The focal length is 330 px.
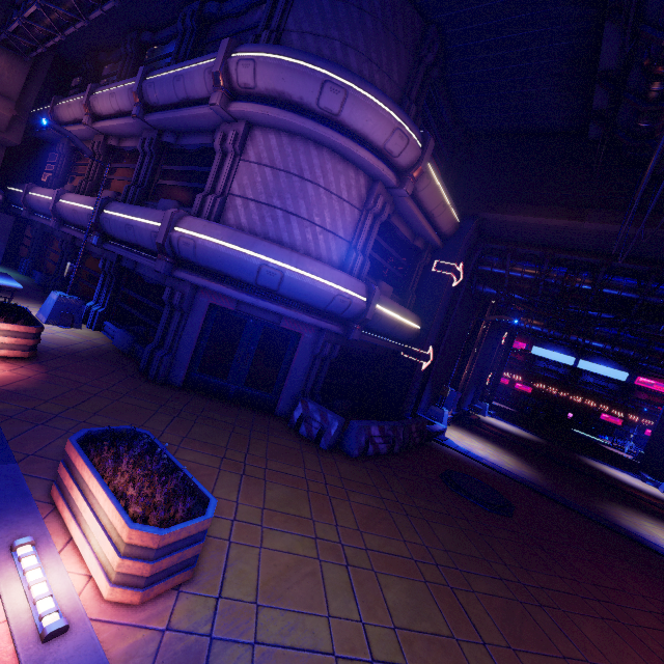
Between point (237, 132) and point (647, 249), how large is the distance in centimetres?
1408

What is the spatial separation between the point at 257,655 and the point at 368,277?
389 inches

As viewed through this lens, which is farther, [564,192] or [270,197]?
[564,192]

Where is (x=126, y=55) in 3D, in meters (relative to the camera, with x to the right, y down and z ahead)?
(-9.33, -12.52, 15.04)

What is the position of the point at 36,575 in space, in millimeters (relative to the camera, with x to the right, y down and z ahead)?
(-2865, 2362, 3223)

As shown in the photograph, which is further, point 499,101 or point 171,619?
point 499,101

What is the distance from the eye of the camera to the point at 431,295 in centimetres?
1404

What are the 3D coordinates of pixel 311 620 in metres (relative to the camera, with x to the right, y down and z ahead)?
(-0.23, 3.35, 3.85)

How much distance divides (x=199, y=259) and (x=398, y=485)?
7609 mm

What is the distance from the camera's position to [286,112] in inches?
329

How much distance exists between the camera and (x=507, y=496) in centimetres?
1028

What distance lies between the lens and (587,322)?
19812 millimetres

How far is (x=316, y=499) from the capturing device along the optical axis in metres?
6.38

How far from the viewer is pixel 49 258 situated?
17484 mm

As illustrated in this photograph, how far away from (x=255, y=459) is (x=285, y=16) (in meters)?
11.6

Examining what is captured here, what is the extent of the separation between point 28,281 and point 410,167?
1896 cm

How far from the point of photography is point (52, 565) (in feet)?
11.2

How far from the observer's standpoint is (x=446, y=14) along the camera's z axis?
375 inches

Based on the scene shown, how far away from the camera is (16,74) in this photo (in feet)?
52.8

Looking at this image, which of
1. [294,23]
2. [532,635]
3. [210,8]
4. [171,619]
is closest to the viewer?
[171,619]

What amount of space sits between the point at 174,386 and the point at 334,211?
6.82 meters

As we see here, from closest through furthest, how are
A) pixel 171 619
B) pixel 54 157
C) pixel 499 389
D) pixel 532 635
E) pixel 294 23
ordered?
pixel 171 619
pixel 532 635
pixel 294 23
pixel 54 157
pixel 499 389

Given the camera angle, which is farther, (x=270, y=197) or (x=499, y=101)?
(x=499, y=101)
